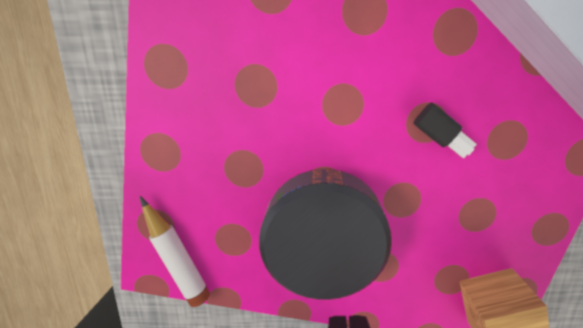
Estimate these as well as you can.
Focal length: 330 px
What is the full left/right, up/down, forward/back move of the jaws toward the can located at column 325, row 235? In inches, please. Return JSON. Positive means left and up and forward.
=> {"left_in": 0.3, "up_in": 0.2, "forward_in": 2.7}
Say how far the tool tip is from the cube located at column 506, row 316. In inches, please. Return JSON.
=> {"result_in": 5.5}
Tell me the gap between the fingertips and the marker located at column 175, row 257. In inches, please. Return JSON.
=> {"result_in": 5.7}
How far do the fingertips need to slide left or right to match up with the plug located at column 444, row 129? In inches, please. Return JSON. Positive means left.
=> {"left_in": -2.6}
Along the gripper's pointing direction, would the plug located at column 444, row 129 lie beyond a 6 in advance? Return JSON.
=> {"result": false}
